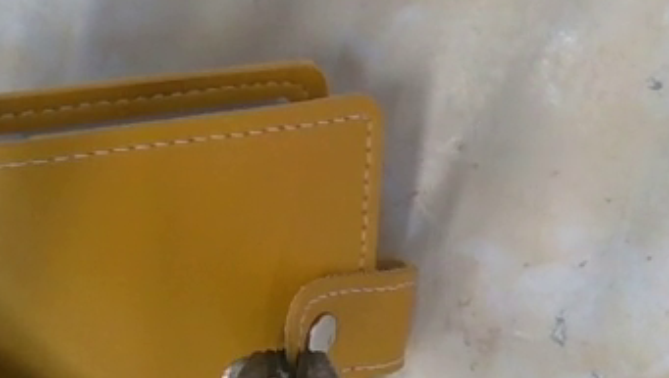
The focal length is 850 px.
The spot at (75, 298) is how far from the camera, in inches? Depth: 5.1 in.
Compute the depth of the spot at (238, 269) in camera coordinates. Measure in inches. It's about 5.5 in away.
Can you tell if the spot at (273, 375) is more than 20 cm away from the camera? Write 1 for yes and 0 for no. 0
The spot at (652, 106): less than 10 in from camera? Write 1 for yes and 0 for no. 1
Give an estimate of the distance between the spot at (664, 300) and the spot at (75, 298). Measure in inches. Roughly 4.2 in.
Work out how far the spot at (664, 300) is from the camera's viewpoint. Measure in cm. The spot at (664, 300) sits about 15.8 cm away.
